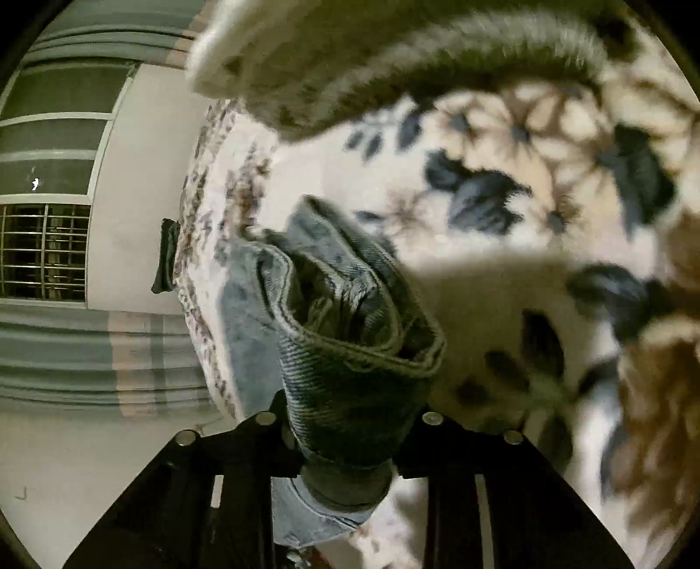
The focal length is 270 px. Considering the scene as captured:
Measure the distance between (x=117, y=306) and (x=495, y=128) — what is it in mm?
1689

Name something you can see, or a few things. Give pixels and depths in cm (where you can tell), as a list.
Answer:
- wall (131, 174): 94.9 cm
- curtain (88, 350)
- blanket (503, 166): 10.4 cm

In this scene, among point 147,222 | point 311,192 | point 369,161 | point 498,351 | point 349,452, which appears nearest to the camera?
point 349,452

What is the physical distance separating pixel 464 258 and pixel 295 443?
0.363 ft

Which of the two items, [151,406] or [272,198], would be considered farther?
[151,406]

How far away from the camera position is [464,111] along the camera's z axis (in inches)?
4.54

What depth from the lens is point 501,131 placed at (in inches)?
4.01

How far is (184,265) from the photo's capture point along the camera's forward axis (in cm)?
71.9

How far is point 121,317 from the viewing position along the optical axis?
1.071 metres

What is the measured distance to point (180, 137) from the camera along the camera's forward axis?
103.8 cm

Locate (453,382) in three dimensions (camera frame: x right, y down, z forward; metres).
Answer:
(0.055, 0.045, 0.127)

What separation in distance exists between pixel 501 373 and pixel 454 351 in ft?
0.091

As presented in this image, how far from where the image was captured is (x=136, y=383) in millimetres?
1119

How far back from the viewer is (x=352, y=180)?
7.27 inches

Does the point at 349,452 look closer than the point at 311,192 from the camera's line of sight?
Yes

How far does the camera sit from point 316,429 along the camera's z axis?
71 millimetres

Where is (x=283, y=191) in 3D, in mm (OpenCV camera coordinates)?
(-68, -113, 267)
